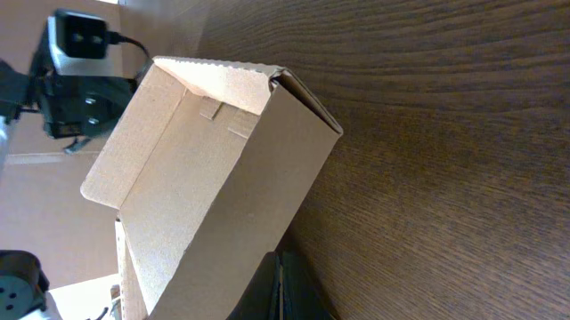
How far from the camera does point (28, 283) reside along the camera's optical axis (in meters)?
0.363

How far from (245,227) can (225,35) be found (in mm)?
229

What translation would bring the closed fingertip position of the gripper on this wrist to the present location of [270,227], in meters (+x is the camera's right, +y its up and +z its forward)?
(-0.005, 0.008, 0.018)

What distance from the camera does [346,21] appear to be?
6.22 inches

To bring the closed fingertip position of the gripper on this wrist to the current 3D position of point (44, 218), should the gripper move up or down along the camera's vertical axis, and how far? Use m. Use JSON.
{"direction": "down", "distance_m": 0.114}

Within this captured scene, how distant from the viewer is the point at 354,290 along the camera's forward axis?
16.7 centimetres

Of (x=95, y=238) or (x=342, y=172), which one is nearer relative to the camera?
(x=342, y=172)

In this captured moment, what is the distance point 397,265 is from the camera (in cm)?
14.3

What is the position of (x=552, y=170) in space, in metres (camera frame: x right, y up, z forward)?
(0.088, -0.004, 0.094)

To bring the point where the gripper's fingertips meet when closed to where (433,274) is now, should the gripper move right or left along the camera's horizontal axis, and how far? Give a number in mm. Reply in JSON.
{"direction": "right", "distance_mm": 68}

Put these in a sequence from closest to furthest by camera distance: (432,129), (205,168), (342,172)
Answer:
(432,129) → (342,172) → (205,168)

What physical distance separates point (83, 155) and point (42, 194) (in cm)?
13.0

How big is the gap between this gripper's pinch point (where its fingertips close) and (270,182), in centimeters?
2.9

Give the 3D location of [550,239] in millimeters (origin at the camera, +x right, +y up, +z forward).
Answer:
(89, -27, 95)

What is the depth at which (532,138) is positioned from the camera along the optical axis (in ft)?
0.319

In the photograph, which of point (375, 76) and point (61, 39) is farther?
point (61, 39)

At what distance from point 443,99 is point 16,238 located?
0.944 meters

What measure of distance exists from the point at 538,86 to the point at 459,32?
35 millimetres

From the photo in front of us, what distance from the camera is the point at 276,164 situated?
0.105 m

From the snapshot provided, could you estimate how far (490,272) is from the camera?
0.110m

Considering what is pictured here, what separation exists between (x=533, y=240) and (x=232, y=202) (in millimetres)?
105

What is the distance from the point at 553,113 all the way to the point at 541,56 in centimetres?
1.9

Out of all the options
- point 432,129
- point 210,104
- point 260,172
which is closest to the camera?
point 260,172

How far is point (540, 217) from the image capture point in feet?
0.318

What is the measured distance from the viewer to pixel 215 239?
0.099m

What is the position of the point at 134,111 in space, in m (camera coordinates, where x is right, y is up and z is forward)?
(-0.126, 0.041, 0.246)

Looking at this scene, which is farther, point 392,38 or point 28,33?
point 28,33
